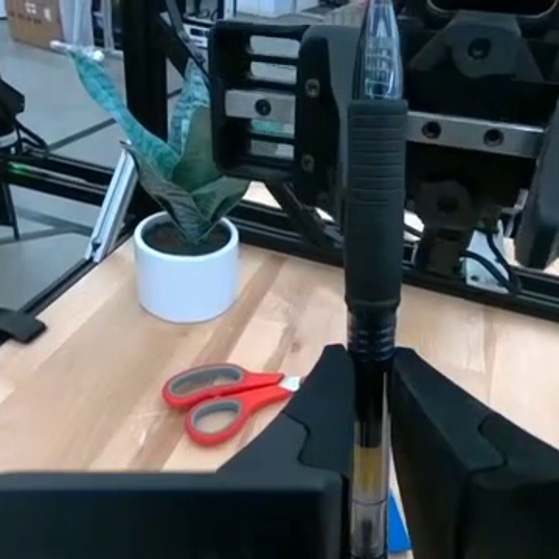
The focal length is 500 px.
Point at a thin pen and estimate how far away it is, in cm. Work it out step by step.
Pixel: (373, 185)
Endpoints: (345, 278), (401, 280)
Apparent size = sqrt((401 - 345)^2 + (280 - 278)^2) = 56 px
Real size ≈ 1.1 cm
Distance = focal length * real size / apparent size = 500 * 1.1 / 56 = 9.8 cm
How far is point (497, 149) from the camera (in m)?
0.169
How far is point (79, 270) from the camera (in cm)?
53.1
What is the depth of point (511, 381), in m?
0.478
